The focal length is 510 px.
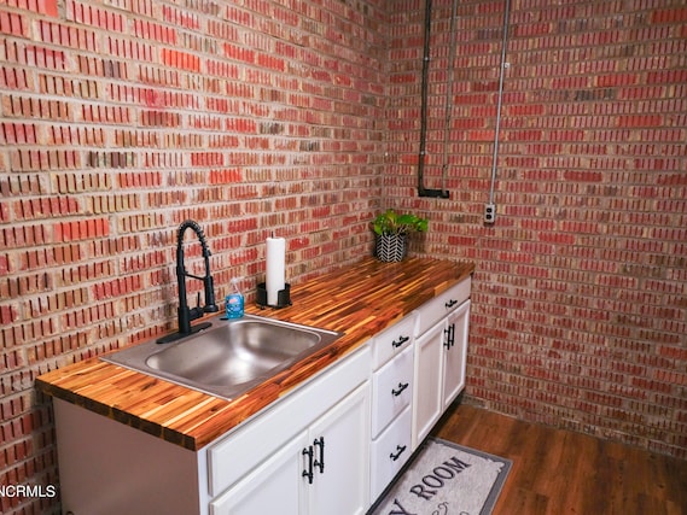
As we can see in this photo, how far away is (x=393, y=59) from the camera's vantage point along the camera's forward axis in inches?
121

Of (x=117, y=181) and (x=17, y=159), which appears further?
(x=117, y=181)

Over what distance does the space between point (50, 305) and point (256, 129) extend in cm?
109

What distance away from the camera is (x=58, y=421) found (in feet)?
4.68

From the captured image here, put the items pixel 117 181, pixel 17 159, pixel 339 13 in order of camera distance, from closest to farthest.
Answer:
1. pixel 17 159
2. pixel 117 181
3. pixel 339 13

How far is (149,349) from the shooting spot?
162 centimetres

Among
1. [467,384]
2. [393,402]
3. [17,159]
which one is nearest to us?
[17,159]

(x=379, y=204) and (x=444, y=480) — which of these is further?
(x=379, y=204)

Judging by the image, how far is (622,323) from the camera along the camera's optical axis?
2.72 meters

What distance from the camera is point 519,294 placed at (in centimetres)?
293

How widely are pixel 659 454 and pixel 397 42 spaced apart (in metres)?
2.72

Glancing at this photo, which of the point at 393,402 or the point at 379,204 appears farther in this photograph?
the point at 379,204

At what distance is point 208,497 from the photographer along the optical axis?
1.21 metres

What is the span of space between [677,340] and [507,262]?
3.00 ft

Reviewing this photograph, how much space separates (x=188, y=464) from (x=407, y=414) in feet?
4.47

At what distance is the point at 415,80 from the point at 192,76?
1632 mm

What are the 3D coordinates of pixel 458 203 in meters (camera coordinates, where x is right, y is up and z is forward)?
(0.68, 0.32, 3.02)

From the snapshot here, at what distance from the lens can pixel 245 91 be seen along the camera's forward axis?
80.5 inches

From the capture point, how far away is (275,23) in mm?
2176

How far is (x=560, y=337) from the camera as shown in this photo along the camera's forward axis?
9.41ft

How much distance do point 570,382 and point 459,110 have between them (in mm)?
1670

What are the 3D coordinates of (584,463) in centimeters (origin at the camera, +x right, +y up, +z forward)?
(124, -106, 263)

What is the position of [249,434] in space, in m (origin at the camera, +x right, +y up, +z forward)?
(-0.25, -0.46, 1.32)
